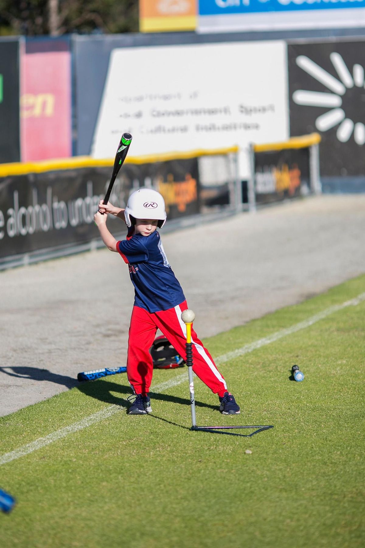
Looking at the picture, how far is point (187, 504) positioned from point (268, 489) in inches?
22.7

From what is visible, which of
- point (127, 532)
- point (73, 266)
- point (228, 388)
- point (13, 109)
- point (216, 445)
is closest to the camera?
point (127, 532)

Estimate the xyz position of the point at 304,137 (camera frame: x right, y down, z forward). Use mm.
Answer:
(3580, -4009, 46875)

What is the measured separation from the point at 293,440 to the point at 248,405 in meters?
1.64

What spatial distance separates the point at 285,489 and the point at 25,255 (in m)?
17.9

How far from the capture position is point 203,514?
828 centimetres

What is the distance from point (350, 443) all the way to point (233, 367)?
4250 millimetres

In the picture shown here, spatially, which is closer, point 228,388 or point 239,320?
point 228,388

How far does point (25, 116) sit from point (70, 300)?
29.9 meters

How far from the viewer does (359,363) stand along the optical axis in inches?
575

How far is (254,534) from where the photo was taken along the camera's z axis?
25.7 feet

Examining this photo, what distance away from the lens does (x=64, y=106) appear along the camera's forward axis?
50.7m

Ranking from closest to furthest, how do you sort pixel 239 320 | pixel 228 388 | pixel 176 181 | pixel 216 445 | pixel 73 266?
pixel 216 445, pixel 228 388, pixel 239 320, pixel 73 266, pixel 176 181

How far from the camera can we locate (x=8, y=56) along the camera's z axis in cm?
5094

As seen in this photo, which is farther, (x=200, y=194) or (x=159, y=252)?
(x=200, y=194)

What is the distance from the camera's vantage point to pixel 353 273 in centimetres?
2536

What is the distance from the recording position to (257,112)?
48.2m

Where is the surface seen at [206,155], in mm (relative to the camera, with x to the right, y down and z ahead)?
(548, -2711, 36594)

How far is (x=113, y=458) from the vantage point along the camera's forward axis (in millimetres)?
10000

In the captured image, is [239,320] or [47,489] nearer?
[47,489]

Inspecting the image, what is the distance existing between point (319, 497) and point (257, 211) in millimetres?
31526

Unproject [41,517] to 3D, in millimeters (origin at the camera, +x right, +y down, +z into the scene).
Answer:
(-733, 1263, 8273)

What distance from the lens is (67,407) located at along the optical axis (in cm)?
1239
